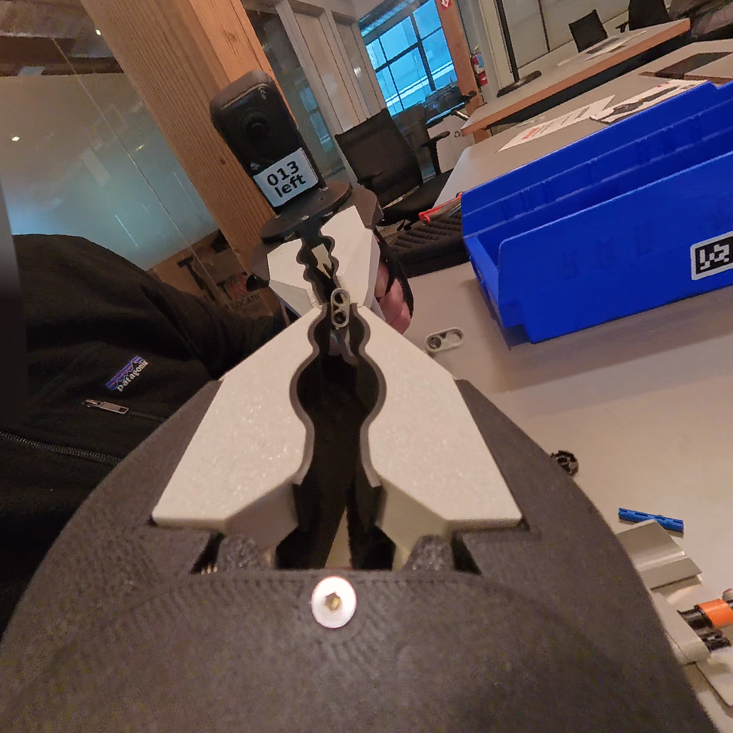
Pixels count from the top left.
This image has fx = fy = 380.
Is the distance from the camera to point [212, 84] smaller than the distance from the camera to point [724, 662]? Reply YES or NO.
NO
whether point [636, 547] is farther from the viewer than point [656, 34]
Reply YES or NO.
NO
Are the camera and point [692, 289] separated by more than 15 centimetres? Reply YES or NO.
YES
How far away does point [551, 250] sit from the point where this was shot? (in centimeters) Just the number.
28.0
